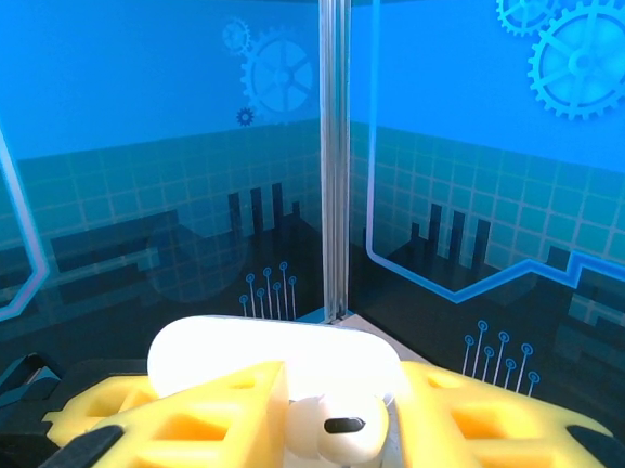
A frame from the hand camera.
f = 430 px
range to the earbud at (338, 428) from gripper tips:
0.9 centimetres
